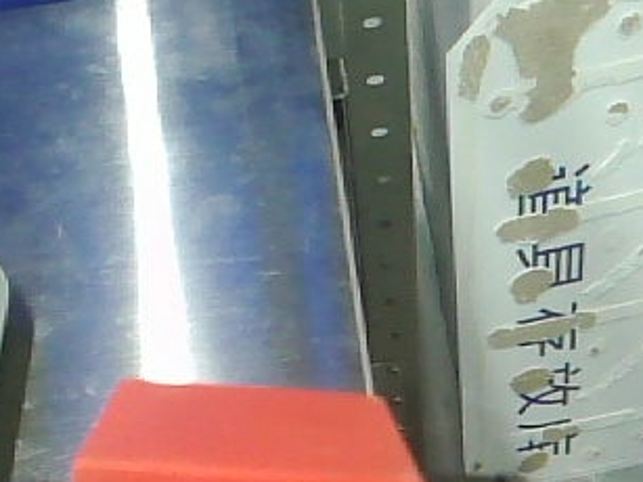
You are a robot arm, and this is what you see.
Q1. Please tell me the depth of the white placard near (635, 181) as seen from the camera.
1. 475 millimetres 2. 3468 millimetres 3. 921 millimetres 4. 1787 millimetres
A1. 3

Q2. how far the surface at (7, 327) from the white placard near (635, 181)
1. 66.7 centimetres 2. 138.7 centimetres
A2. 1

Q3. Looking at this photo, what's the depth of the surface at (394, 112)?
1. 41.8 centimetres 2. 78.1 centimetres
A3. 2

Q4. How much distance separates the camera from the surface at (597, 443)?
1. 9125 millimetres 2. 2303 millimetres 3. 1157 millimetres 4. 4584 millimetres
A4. 3

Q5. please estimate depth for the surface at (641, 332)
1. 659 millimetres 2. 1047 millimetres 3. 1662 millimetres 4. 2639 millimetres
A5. 2

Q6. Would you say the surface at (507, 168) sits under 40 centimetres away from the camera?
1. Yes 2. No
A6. 2

